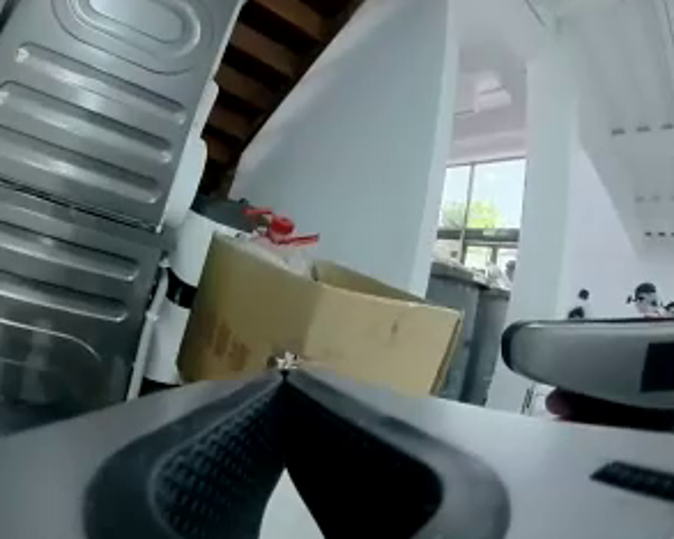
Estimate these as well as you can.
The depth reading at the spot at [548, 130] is 5 ft.
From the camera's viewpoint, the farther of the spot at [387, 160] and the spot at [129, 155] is the spot at [387, 160].
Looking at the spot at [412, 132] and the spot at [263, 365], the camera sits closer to the spot at [263, 365].
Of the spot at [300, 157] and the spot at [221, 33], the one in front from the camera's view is the spot at [221, 33].
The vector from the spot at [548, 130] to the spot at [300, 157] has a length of 5 ft.
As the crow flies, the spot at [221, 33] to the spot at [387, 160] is 3 ft.
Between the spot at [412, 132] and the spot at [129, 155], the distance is 3 ft.
